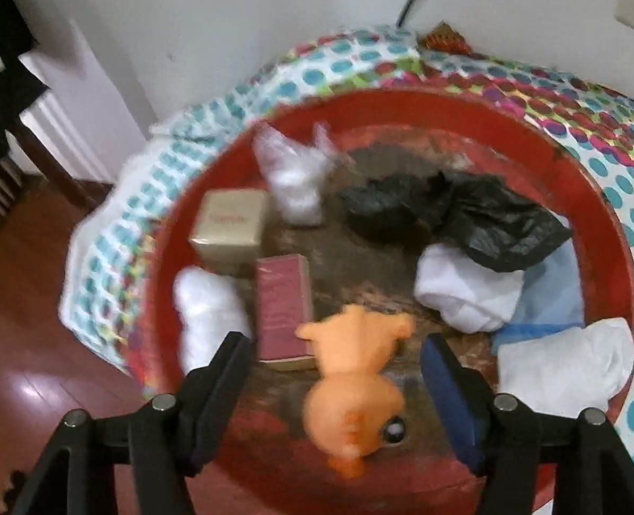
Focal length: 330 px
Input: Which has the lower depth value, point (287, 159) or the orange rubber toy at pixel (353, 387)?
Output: I'd say the orange rubber toy at pixel (353, 387).
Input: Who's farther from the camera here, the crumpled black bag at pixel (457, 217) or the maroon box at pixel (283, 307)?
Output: The maroon box is further.
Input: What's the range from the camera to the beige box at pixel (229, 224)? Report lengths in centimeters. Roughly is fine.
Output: It's about 20 centimeters away.
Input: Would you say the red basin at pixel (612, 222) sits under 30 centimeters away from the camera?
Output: yes
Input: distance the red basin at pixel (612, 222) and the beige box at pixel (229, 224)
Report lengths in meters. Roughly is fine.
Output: I'd say 0.26 meters.
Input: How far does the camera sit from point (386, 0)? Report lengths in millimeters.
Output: Estimated at 330 millimeters.
